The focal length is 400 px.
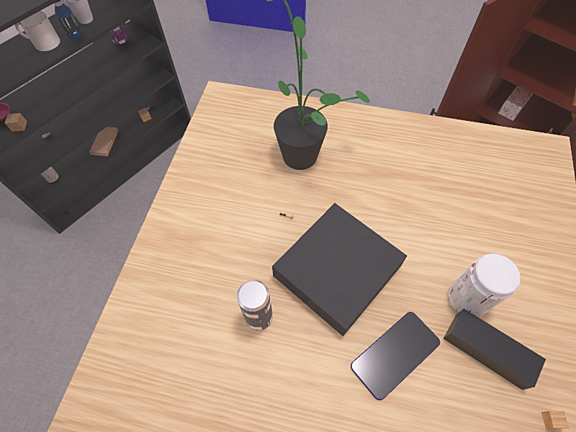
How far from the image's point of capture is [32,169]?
161.1cm

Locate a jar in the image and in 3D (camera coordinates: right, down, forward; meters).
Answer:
(484, 284), at (0.318, 0.111, 0.651)

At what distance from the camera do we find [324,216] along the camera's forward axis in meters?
0.812

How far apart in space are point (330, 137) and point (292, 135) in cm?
16.3

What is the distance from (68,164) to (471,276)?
179.0 centimetres

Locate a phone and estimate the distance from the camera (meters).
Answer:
(394,355), 0.722 meters

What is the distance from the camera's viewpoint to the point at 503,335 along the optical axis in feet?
2.308

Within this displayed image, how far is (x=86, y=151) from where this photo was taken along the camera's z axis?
187.8 cm

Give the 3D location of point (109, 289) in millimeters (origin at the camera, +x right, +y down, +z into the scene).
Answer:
(-777, 317, 1748)

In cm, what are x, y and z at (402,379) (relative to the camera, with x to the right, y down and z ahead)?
(19.9, 28.4, 70.2)

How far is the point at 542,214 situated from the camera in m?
0.868

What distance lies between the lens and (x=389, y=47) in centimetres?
249.3

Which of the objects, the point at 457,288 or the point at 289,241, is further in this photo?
the point at 289,241

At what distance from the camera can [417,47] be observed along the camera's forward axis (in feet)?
8.168

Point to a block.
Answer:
[495, 350]

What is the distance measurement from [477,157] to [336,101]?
452 mm

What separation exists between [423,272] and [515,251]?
0.202 meters

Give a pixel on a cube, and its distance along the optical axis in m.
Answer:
[555, 420], 0.653 m

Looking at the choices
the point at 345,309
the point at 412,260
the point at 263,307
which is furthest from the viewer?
the point at 412,260

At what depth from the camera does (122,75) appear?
6.128 feet

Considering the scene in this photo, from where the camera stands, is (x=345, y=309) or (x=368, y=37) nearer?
(x=345, y=309)
